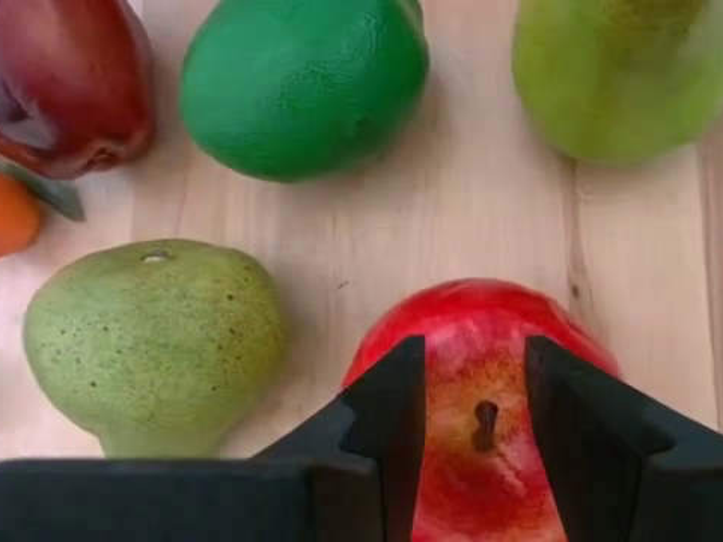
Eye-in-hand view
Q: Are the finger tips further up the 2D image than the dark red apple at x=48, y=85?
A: no
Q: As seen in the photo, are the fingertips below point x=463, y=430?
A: no
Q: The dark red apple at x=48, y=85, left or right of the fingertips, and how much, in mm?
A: left 142 millimeters
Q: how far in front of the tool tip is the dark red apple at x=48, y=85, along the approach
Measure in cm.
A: 8.2 centimeters
